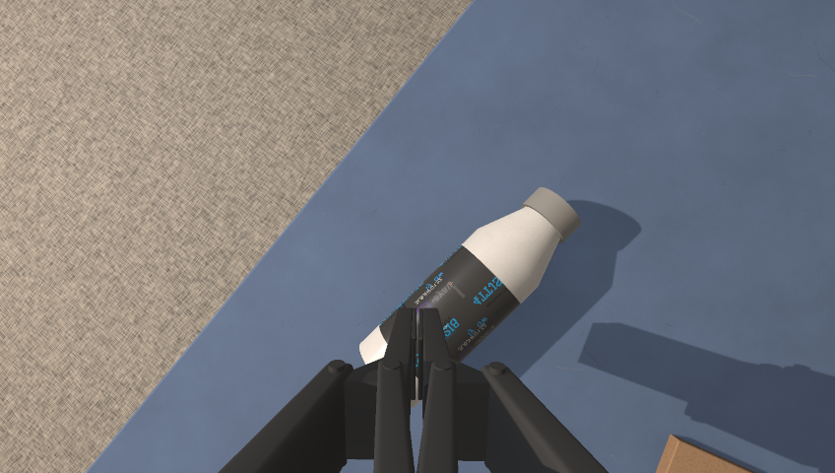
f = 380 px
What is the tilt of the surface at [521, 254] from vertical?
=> 69 degrees.
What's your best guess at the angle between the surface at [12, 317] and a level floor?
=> 0 degrees.
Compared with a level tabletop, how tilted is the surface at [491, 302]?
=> 24 degrees.
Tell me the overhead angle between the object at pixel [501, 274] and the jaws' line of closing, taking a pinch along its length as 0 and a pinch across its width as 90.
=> 45 degrees.
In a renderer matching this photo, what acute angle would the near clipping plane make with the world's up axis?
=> 83 degrees.
